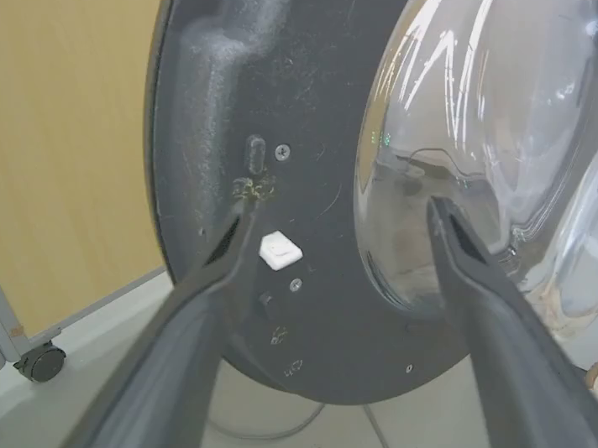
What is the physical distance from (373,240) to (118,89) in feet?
1.762

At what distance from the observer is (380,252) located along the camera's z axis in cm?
24.0

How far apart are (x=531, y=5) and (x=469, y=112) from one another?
6.2cm

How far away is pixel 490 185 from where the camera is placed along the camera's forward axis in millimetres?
204

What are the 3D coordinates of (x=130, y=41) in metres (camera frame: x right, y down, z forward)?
(-0.241, -0.262, 0.598)

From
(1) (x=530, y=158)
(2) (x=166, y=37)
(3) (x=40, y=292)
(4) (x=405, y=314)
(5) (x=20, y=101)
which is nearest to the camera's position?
(2) (x=166, y=37)

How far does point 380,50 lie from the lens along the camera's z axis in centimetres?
19.0

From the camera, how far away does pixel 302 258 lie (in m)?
0.223

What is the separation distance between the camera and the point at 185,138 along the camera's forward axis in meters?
0.178

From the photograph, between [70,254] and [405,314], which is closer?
[405,314]

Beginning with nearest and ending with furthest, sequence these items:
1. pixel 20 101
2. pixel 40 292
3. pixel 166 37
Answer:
pixel 166 37, pixel 20 101, pixel 40 292

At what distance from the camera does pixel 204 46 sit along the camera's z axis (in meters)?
0.167

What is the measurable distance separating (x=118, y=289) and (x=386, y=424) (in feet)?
1.673

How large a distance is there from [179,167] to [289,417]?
1.901 feet

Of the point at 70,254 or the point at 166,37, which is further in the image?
the point at 70,254

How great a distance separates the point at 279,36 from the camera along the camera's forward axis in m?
0.167

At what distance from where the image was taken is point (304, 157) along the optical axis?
0.197m

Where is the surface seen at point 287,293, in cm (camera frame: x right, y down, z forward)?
(-0.6, 3.7, 23.0)

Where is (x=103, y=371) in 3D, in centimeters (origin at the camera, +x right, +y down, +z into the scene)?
(-33.5, 25.4, 78.0)

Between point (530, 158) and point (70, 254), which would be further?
point (70, 254)

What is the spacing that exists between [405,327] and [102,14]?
54.9 cm

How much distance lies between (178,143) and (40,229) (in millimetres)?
555

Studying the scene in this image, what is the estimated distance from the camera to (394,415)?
25.26 inches
